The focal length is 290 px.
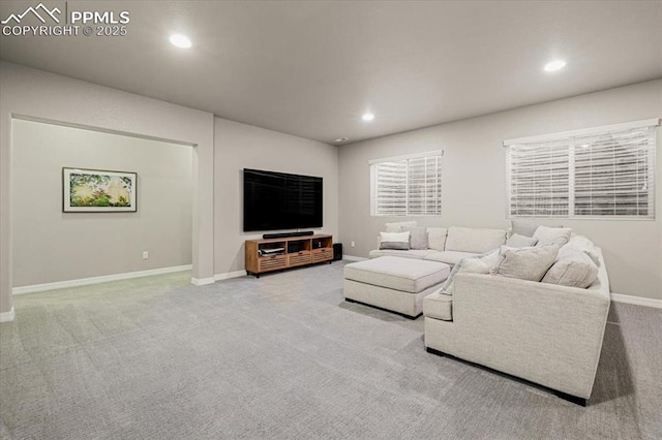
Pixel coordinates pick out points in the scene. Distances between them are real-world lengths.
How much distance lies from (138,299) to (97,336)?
3.91ft

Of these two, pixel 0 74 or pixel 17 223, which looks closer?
pixel 0 74

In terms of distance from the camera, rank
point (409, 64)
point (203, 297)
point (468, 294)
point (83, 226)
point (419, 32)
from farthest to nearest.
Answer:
1. point (83, 226)
2. point (203, 297)
3. point (409, 64)
4. point (419, 32)
5. point (468, 294)

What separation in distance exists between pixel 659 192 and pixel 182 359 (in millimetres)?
5356

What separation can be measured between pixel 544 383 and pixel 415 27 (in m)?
2.79

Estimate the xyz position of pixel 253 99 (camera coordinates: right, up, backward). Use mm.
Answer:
(-1067, 1669, -4070)

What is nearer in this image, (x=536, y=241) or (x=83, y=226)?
(x=536, y=241)

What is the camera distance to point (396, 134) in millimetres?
5953

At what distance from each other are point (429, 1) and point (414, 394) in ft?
8.92

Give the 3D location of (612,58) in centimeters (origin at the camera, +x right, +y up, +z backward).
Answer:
(284, 163, -296)

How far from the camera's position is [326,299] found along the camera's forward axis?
3.76 metres

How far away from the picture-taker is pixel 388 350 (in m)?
2.39

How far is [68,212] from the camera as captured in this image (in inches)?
176

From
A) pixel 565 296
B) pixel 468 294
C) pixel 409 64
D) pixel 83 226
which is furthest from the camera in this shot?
pixel 83 226

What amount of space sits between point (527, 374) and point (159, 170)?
19.6ft

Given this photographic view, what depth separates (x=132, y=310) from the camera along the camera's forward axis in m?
3.38

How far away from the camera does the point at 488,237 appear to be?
451 cm

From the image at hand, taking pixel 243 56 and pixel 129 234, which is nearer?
pixel 243 56

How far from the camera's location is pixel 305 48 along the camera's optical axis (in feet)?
9.07

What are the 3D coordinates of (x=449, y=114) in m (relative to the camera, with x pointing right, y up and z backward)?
(1.90, 1.70, -4.71)

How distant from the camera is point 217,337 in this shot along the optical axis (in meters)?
2.66

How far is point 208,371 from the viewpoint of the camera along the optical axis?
2.11m

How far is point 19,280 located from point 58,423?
12.3 ft
